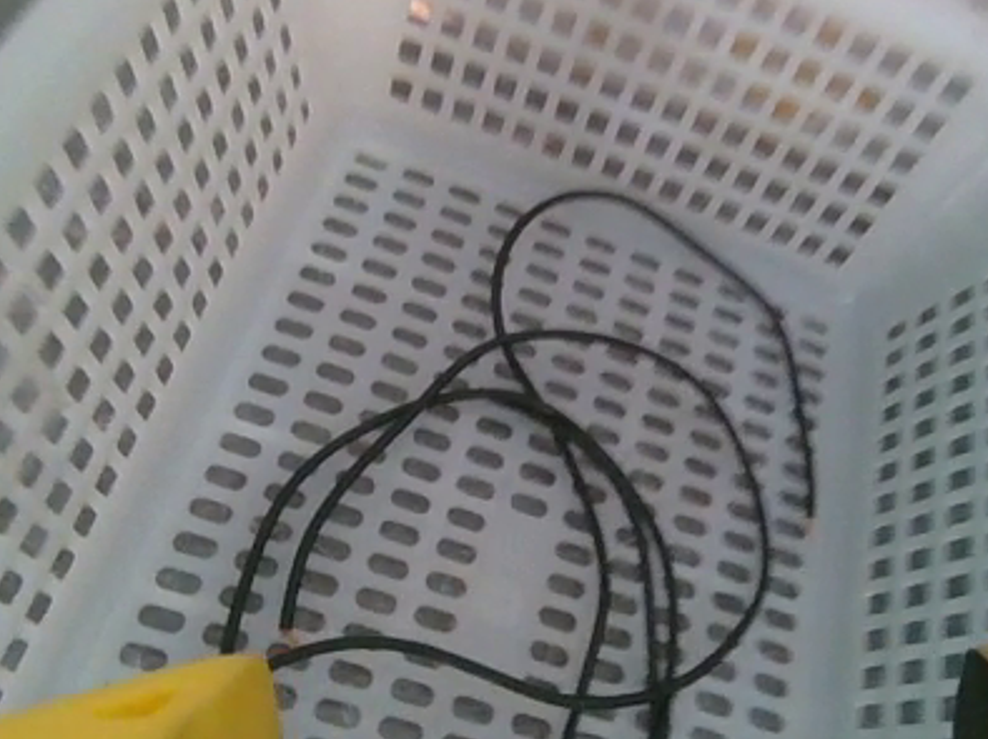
The camera sees the white basket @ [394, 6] at a depth of 29.5 centimeters.
The lateral move that lines the hand up with the white basket is 6.7 centimeters left.
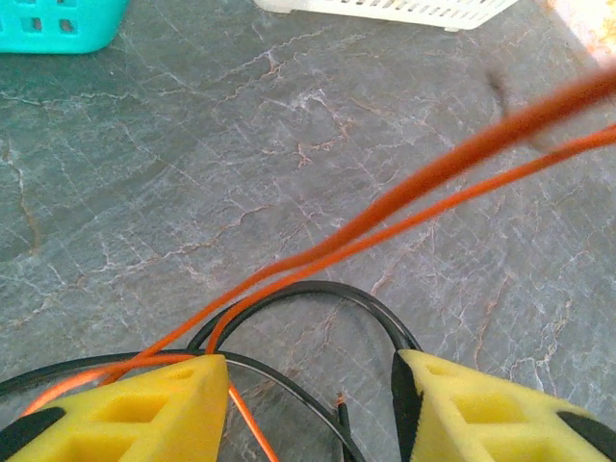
The camera sees the white basket @ [454, 14] at a depth of 25.5 centimeters.
The lateral move that lines the hand up with the teal basket @ [35, 26] is 9.0 centimeters left.
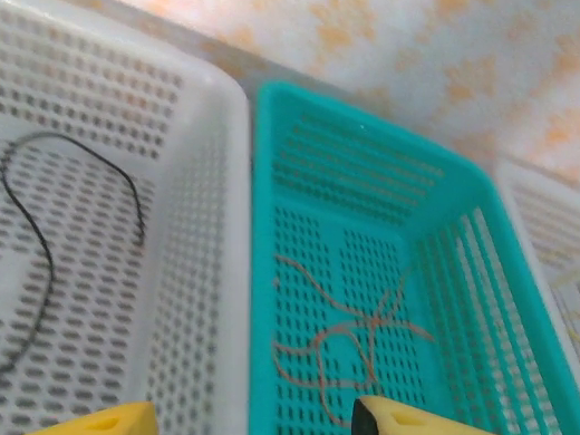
The camera sees the white basket @ [147, 321] at a depth of 31.4 centimeters.
The lateral move that lines the hand up with the white basket @ [147, 321] is 7.6 centimeters left.
